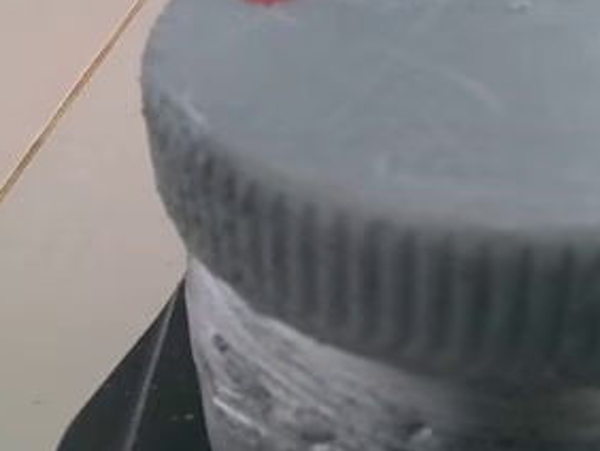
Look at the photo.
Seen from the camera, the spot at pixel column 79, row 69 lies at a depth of 0.535m.
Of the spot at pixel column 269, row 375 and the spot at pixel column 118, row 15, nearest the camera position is the spot at pixel column 269, row 375.
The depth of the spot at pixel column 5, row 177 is 0.433m.
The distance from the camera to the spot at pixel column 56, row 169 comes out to 0.436m.
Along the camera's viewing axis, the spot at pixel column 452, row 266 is 0.050m out.
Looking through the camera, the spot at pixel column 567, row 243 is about 0.049m away.
